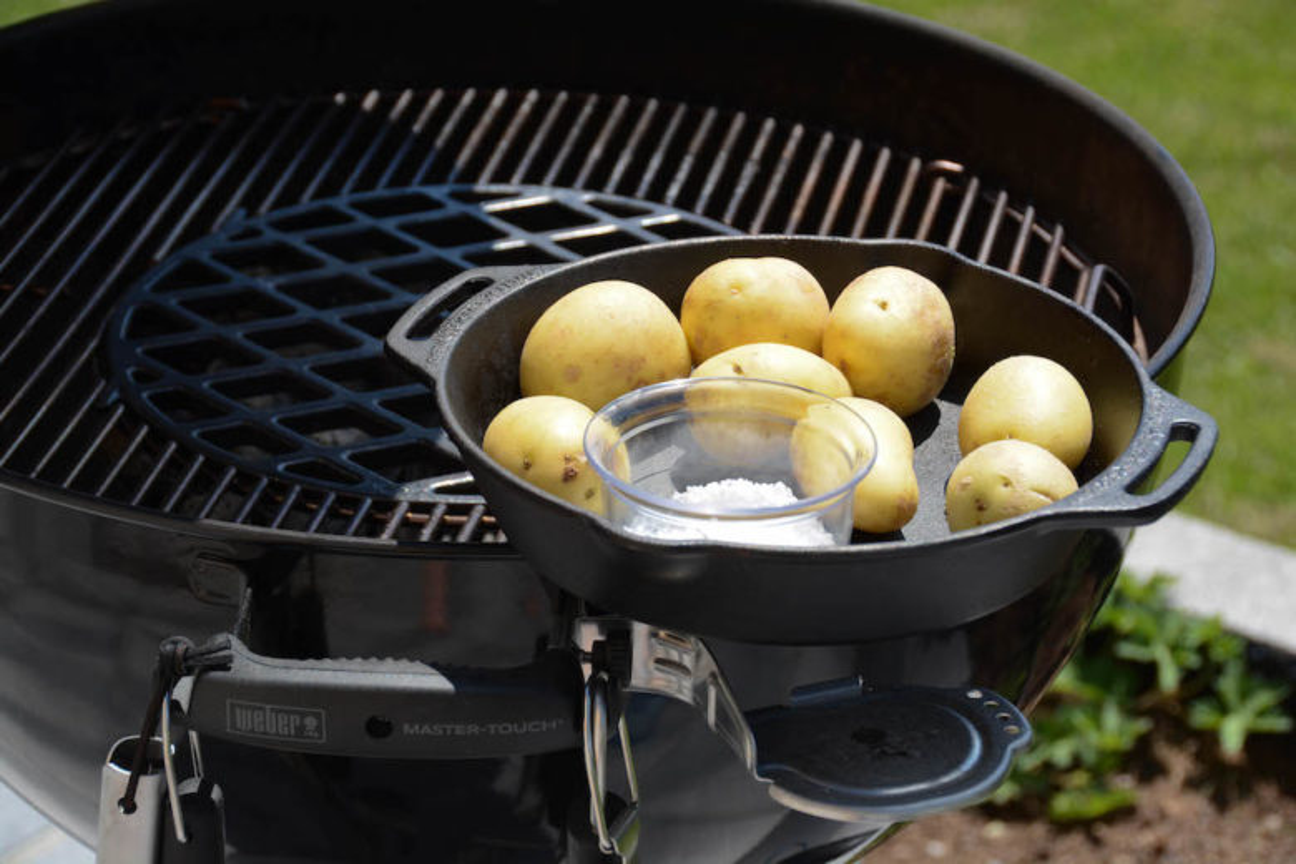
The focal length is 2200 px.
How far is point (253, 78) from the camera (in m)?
1.325
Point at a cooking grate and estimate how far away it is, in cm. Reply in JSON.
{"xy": [326, 321], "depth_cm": 106.3}
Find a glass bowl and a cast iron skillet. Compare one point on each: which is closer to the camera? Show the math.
Glass bowl: at (731, 461), depth ≈ 84.6 cm
Cast iron skillet: at (846, 575), depth ≈ 74.1 cm
Depths: 74.1 < 84.6
Answer: cast iron skillet
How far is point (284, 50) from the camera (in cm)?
132.2
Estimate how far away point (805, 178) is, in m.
1.273
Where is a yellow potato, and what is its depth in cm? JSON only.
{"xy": [603, 344], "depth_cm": 86.2}
